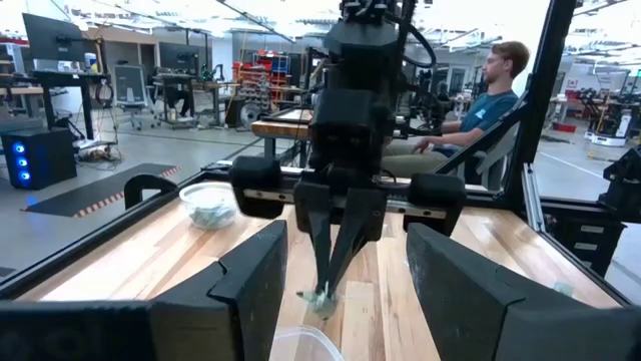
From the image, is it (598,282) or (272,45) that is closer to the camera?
(598,282)

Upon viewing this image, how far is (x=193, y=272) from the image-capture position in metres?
0.439

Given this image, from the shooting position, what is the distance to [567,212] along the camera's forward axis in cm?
73.8

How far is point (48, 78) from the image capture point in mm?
3200

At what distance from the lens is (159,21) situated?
4.499 m

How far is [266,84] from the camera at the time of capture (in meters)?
4.488

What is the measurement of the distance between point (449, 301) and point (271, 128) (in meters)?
1.647

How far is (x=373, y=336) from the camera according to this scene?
1.154 ft

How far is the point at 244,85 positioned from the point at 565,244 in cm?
448.9

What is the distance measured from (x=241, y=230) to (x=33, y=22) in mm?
3997

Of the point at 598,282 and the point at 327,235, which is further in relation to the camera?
the point at 598,282

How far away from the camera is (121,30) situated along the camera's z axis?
449.1cm

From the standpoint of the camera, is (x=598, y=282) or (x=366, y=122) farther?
(x=598, y=282)

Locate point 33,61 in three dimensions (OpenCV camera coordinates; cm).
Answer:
(-279.4, -117.4, 310.3)

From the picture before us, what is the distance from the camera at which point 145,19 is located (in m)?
4.527

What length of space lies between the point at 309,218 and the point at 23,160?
3.573m

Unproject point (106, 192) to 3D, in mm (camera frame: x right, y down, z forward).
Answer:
(-1920, 77, 2857)

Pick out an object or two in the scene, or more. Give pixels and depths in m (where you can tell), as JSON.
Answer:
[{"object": "person", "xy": [496, 95]}, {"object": "green-and-white packet", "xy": [321, 300], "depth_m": 0.233}]
